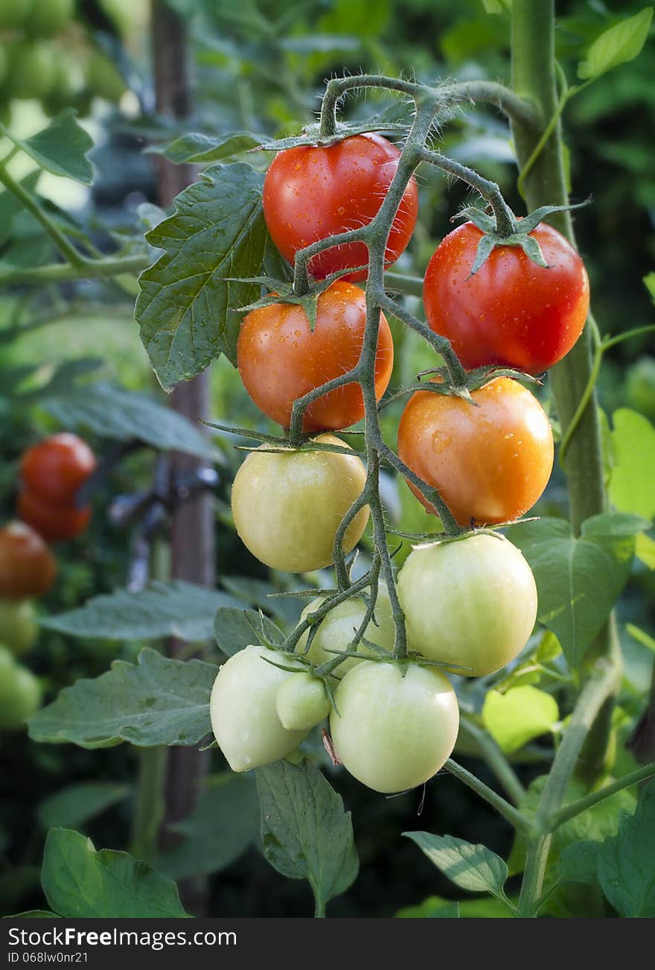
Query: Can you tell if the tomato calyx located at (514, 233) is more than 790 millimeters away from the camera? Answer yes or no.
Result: No
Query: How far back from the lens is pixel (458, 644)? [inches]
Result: 14.2 inches, roughly.
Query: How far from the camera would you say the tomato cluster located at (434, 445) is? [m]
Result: Estimated at 0.372 meters.
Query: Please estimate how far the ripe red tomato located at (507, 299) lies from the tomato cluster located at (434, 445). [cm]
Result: Around 4.5 centimeters.
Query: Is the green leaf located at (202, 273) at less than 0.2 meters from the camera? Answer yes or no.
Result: No
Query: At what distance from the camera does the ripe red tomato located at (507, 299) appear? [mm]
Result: Somewhere near 380 millimeters.
